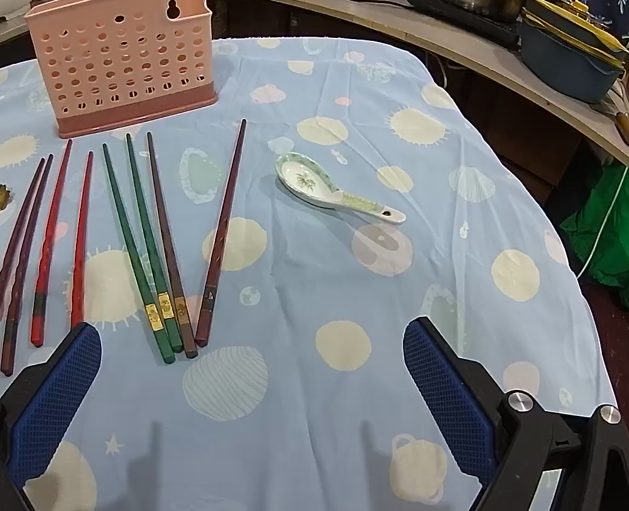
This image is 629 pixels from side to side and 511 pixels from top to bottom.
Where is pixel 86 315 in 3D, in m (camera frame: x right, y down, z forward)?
(-0.145, 0.042, 0.207)

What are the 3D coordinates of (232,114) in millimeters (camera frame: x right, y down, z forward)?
(-83, -148, 366)

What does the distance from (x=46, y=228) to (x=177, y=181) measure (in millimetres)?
120

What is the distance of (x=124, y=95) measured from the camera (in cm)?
32.0

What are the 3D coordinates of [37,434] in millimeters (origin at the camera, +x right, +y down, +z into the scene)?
(-61, 44, 62)

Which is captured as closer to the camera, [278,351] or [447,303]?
[278,351]

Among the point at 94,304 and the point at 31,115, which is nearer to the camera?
the point at 94,304

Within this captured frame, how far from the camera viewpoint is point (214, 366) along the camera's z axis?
0.664ft

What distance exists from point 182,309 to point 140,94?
24.7 cm

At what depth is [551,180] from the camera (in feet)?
2.216

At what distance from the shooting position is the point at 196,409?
0.184m

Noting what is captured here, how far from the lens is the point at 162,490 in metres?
0.152

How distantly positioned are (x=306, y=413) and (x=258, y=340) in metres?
0.053

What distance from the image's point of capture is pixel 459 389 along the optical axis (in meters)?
0.085

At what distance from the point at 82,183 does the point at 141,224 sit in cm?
8.6

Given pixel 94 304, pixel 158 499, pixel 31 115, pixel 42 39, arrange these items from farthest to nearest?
pixel 31 115, pixel 42 39, pixel 94 304, pixel 158 499

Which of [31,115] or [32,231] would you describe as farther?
[31,115]

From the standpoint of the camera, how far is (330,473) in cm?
17.0

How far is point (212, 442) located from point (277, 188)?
20.2 cm

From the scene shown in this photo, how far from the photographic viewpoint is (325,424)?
0.187 meters

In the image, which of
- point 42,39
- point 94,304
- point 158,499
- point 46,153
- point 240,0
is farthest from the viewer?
point 240,0

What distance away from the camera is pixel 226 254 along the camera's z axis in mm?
255

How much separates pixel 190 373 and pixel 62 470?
0.319 feet
